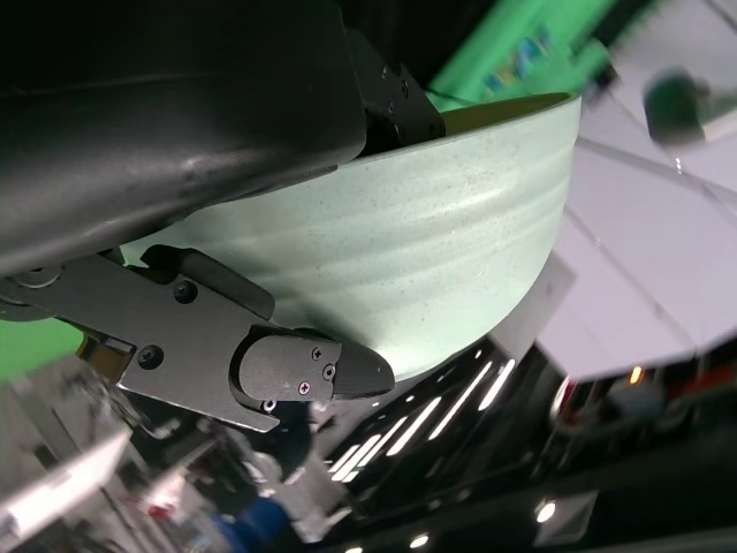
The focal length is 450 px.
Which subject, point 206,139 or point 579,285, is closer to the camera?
point 206,139

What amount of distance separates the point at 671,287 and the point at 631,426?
2.101 m

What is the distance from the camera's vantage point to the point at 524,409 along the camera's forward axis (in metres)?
4.331

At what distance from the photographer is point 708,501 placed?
8.352 feet

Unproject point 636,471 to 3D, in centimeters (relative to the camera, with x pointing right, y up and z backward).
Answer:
(174.5, -130.4, -300.1)

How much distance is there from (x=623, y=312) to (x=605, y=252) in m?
0.269

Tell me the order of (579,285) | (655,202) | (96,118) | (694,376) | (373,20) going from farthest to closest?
(694,376) → (579,285) → (655,202) → (373,20) → (96,118)

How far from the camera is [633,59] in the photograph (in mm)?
1460

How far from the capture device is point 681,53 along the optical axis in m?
1.377

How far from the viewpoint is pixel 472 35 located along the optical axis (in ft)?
2.268

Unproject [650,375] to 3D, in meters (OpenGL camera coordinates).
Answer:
(2.104, -0.750, -3.444)

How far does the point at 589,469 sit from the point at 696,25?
9.871 feet

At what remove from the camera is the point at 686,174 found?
4.953 feet

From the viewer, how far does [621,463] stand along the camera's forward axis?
3.137 m

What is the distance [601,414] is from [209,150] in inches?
161.53

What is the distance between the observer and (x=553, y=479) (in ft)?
11.538

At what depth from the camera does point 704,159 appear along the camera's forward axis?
1462mm

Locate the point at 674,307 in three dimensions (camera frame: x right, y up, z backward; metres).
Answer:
(1.107, -0.110, -1.664)

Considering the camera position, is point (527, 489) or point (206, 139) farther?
point (527, 489)

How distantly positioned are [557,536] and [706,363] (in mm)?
1612

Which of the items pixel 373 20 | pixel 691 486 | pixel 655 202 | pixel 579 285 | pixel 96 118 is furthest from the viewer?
pixel 691 486

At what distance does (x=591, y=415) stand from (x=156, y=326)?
160.25 inches

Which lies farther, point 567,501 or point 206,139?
point 567,501
